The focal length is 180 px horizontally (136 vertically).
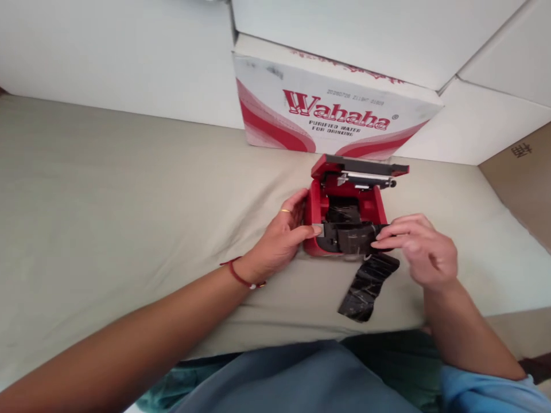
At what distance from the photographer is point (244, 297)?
0.25 m

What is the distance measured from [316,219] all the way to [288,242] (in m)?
0.06

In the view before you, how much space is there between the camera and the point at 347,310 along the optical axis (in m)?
0.26

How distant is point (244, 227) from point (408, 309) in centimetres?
33.0

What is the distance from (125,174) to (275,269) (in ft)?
1.14

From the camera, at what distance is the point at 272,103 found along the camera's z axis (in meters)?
0.30

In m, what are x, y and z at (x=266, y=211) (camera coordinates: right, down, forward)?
(-0.014, 0.012, 0.342)

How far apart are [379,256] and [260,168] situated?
31.2cm

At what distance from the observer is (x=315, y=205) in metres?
0.26

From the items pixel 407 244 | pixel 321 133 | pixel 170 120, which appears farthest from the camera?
pixel 170 120

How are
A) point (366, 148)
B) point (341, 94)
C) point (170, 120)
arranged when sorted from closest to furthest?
point (341, 94) < point (366, 148) < point (170, 120)

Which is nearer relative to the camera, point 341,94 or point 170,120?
point 341,94

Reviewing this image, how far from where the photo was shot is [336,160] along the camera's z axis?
205 mm

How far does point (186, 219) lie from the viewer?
1.091 ft

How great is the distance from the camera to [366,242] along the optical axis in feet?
0.71

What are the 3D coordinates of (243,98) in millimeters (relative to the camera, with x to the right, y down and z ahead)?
(-45, -218, 306)

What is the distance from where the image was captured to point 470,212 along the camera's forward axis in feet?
1.15

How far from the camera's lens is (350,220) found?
0.27 meters

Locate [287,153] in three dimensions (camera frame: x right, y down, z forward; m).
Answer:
(0.027, -0.153, 0.411)

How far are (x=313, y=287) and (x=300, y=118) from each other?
1.226 feet

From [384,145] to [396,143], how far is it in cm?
2.8

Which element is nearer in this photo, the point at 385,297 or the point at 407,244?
the point at 407,244

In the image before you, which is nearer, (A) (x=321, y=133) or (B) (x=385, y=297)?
(B) (x=385, y=297)
